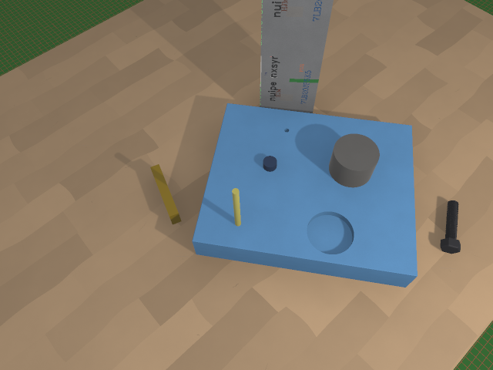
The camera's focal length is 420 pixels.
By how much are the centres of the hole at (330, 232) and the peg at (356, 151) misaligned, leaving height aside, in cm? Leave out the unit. 7.1
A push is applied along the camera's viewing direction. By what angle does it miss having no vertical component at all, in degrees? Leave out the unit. 59
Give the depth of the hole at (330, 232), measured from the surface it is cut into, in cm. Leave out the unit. 0.7
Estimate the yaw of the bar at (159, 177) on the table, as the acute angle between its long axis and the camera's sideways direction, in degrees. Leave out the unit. 66
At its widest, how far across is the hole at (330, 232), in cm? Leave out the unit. 4.1
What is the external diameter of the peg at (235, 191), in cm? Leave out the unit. 0.5
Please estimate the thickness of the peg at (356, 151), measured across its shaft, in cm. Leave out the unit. 4.1
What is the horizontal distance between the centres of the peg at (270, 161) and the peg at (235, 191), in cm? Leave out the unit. 6.8
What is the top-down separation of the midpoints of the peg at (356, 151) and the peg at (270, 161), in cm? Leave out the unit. 7.7
